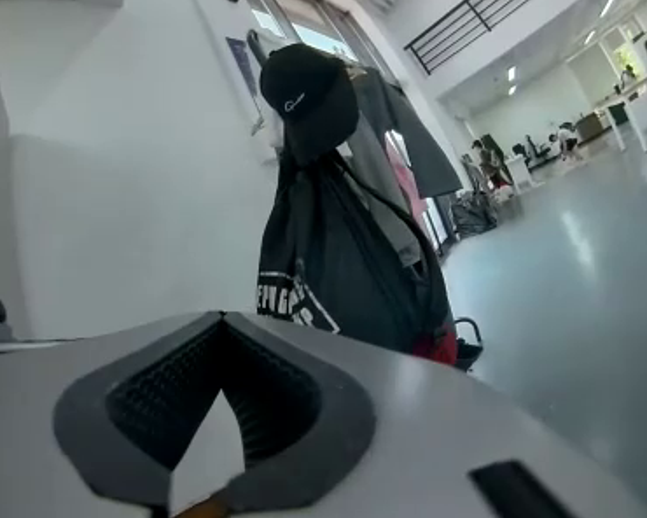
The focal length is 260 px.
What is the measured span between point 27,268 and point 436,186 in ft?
3.933

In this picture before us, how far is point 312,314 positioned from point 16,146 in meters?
0.987

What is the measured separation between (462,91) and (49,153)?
6616 millimetres

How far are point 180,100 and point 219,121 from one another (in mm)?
206

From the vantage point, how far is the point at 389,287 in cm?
45.0

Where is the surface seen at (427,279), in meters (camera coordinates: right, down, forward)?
(0.168, 0.036, 0.454)

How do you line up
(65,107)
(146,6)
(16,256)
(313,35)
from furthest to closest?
1. (313,35)
2. (146,6)
3. (65,107)
4. (16,256)

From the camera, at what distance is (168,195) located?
2.653 feet

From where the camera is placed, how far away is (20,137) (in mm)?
404

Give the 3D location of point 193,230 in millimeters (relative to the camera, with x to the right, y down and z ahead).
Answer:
(-460, -90, 868)

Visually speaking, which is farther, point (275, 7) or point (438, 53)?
point (438, 53)

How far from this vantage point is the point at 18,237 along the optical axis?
0.423 meters

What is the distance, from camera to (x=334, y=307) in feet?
1.338

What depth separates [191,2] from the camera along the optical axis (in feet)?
3.267

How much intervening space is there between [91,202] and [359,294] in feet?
2.658

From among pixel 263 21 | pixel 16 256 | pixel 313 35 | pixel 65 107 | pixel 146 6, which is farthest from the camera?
pixel 313 35

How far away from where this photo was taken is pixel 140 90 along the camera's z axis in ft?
2.452

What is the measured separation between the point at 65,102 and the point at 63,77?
0.432 ft

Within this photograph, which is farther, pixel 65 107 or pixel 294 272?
pixel 65 107

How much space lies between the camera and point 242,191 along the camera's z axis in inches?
41.74

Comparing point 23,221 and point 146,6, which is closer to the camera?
point 23,221

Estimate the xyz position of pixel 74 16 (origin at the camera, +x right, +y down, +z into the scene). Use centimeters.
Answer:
(-104.5, -106.2, 48.7)

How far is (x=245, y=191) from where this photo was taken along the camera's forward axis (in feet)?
3.522
